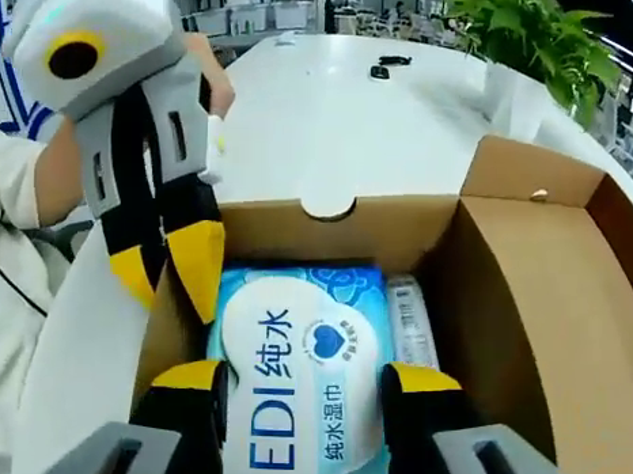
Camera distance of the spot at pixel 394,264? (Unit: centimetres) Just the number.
18.4

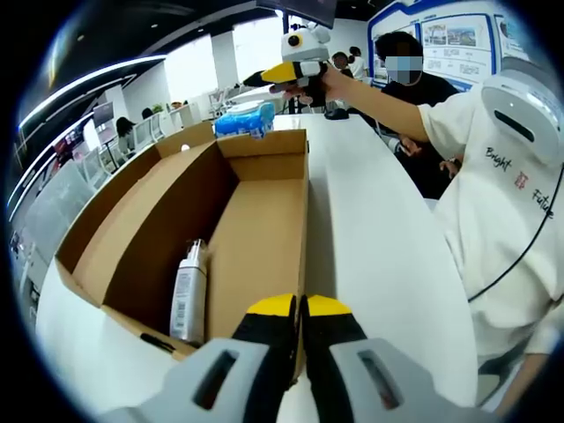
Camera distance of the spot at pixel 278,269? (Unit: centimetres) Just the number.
19.6

